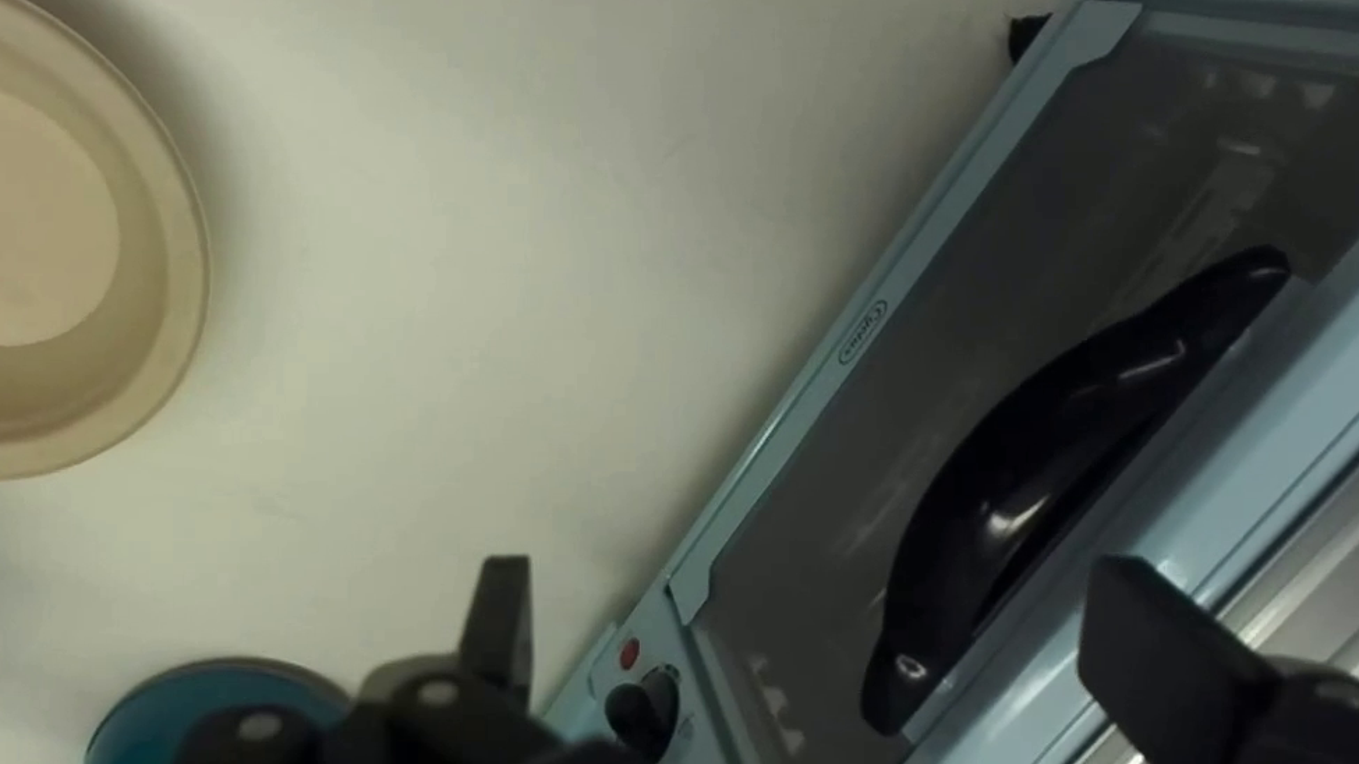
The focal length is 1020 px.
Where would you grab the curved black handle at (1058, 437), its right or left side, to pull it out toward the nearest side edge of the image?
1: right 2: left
1
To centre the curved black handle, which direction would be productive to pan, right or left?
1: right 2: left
1
